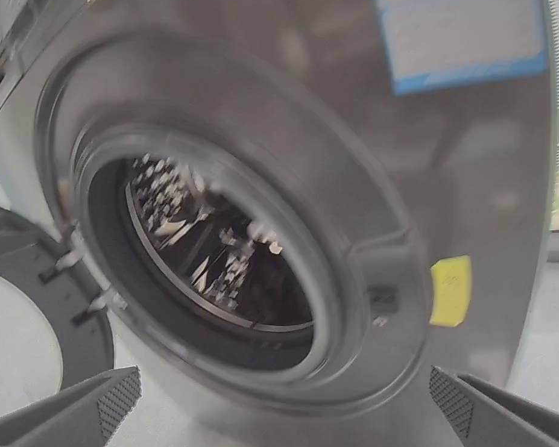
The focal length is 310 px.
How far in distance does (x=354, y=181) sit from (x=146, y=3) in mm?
161

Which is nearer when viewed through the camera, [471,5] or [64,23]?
[471,5]

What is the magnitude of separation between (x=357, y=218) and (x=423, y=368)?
0.480ft

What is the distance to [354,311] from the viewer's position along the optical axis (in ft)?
0.758

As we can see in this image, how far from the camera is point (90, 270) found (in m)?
0.405

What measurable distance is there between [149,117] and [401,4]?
17.9 cm

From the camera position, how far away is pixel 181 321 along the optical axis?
1.418 ft

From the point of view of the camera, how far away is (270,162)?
0.624 feet

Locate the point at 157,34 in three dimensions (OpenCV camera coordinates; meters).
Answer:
(-0.073, -0.113, 0.162)

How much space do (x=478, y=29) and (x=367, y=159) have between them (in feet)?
0.266

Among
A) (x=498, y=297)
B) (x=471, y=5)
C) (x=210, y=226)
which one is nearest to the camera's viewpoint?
(x=471, y=5)

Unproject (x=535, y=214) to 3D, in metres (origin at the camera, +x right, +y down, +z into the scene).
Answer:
(0.130, -0.003, 0.132)

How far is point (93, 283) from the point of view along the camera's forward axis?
407 millimetres

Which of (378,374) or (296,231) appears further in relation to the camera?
(378,374)

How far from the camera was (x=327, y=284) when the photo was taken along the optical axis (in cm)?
22.7

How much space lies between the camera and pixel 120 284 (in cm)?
39.4

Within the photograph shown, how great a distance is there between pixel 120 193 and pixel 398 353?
357 mm

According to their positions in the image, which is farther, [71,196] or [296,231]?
[71,196]

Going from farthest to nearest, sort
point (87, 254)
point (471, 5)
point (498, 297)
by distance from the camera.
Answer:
1. point (87, 254)
2. point (498, 297)
3. point (471, 5)

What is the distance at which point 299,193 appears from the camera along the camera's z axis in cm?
19.5

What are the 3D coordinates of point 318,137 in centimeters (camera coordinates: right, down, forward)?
(2.1, -4.6, 16.3)

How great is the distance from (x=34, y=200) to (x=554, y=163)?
54.8 cm

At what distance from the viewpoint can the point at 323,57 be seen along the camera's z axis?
136 millimetres
